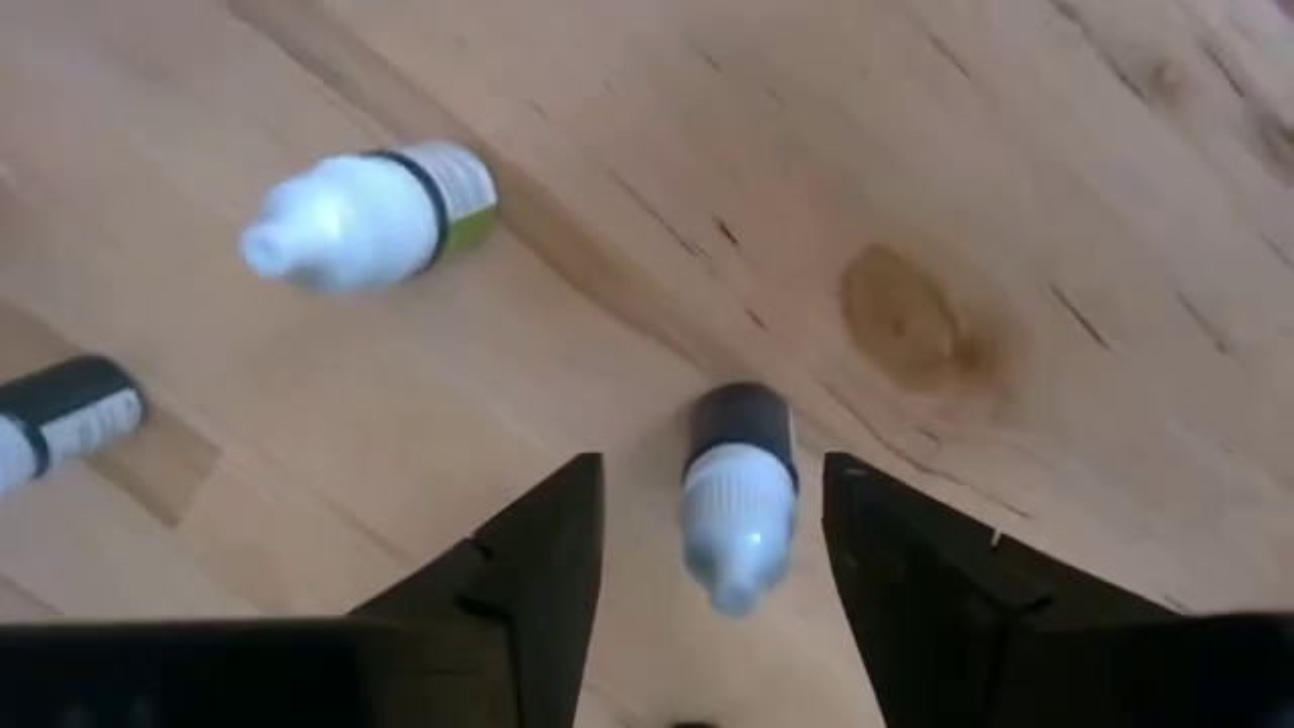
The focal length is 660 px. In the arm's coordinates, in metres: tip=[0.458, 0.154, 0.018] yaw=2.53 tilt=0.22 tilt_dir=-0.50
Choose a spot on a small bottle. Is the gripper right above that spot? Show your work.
Small bottle: at (366, 219)
Spot straight below the gripper: (720, 477)
Error right in the picture ≈ -0.043 m
Error up in the picture ≈ 0.044 m
Picture right, in the arm's axes = (cos(yaw), sin(yaw)) = (cos(2.53), sin(2.53)) = (-0.819, 0.574)
Picture up, in the arm's axes = (-sin(yaw), cos(yaw)) = (-0.574, -0.819)
Move = error right × picture right + error up × picture up = -0.043 × (-0.819, 0.574) + 0.044 × (-0.574, -0.819) = (0.010, -0.061) m
Target = tip + move = (0.458, 0.154) + (0.010, -0.061) = (0.468, 0.093) m
Length of the move = √(0.010² + (-0.061)²) = 0.062 m
Lined up (within 0.02 m)? 0.062 ≥ 0.02, so no
